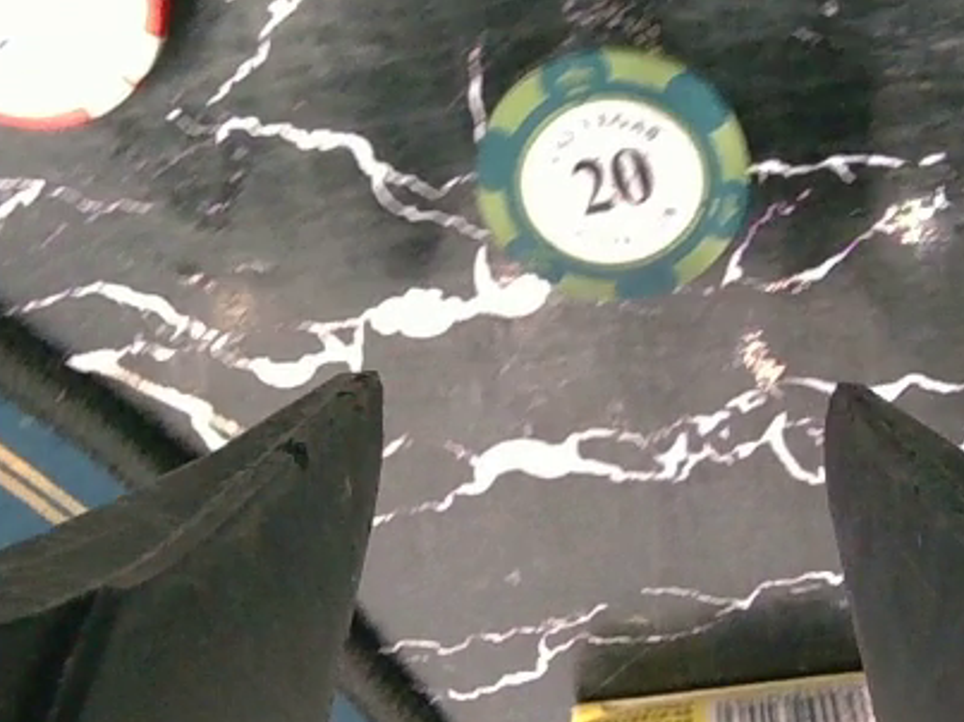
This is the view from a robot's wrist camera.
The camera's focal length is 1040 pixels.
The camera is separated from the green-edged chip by 143 mm.
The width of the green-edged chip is 39 mm.
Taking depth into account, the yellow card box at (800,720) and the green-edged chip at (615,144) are 123 mm apart.
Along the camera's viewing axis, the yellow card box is 198 mm out.
